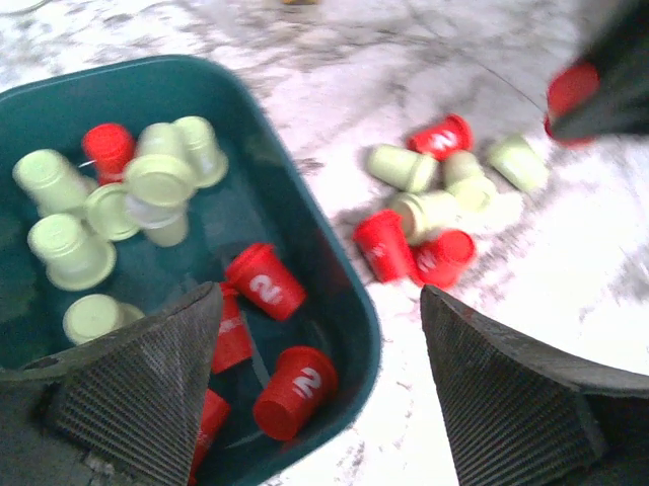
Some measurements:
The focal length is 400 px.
Question: Report the depth value at pixel 625,181.
Answer: The camera is 0.346 metres from pixel 625,181.

Question: Under 0.7 metres from the camera, pixel 388,87?
Answer: Yes.

Question: I'm checking: pixel 16,460 further than 0.11 metres from the camera?
Answer: No.

Question: What's the z-distance of pixel 182,18 from the camera?
Answer: The camera is 0.357 metres from pixel 182,18.

